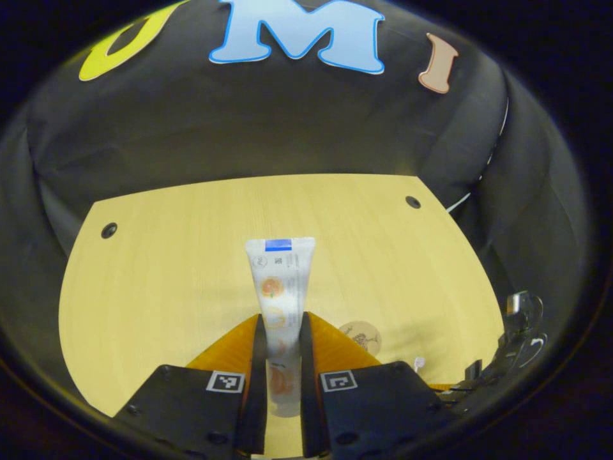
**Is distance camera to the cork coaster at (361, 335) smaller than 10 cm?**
No

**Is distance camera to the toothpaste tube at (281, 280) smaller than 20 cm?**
Yes

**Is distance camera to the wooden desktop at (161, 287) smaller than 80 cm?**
Yes

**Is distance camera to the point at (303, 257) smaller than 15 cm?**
Yes

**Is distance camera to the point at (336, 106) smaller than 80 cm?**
Yes

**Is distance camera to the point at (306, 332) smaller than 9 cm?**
No

